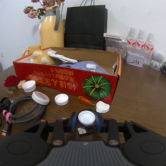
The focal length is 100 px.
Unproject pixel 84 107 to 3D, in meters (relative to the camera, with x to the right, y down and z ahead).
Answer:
(0.003, 0.051, 0.191)

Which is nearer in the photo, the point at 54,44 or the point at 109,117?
the point at 109,117

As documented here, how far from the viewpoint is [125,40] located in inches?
20.87

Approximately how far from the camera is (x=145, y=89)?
0.263 m

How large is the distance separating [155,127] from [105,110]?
0.119 metres

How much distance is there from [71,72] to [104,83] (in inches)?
2.76

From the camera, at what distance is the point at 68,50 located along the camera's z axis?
41.7cm

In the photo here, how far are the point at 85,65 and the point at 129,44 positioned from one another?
0.379m

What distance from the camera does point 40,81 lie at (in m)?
0.243

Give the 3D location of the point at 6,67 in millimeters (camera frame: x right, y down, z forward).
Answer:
(-1303, -301, 1205)

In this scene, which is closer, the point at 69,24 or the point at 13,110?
the point at 13,110

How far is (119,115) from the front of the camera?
17.3 centimetres

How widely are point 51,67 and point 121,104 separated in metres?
0.179

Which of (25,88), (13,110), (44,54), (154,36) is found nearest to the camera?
(13,110)

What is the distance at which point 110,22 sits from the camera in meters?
0.519

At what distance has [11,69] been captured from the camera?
0.390 meters

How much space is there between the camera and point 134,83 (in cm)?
29.2
